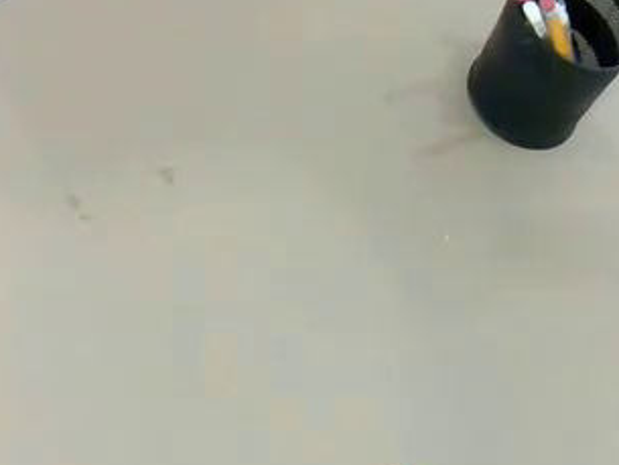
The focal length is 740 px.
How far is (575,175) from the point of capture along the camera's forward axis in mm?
465

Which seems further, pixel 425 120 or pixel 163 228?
pixel 425 120

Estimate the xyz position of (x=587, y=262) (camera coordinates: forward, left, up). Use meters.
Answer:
(0.444, -0.176, -0.016)

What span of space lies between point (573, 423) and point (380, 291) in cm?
14.0

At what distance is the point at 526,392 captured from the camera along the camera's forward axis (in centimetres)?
41.0

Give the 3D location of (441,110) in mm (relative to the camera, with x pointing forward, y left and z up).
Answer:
(468, -86, 79)

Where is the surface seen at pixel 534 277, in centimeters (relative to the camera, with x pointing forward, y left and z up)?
(43.6, -13.8, -2.5)

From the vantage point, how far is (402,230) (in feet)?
1.430

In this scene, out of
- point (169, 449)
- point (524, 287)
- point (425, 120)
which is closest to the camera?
point (169, 449)

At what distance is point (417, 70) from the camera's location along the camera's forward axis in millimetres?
477

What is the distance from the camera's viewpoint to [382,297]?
0.420 metres

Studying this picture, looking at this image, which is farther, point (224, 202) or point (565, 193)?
point (565, 193)

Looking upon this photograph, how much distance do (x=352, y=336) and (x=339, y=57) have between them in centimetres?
18.3

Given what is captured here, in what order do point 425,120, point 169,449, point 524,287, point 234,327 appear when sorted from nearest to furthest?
point 169,449 → point 234,327 → point 524,287 → point 425,120

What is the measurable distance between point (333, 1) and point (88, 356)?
285mm

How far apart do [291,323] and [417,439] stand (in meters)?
0.096

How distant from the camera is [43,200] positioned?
0.417 m

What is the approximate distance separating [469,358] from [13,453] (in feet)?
0.862

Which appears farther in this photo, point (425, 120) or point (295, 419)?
point (425, 120)

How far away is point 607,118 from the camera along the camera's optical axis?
0.485m

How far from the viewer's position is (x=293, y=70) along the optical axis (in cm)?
46.6

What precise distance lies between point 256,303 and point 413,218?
0.353 feet

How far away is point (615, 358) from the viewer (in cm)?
42.4
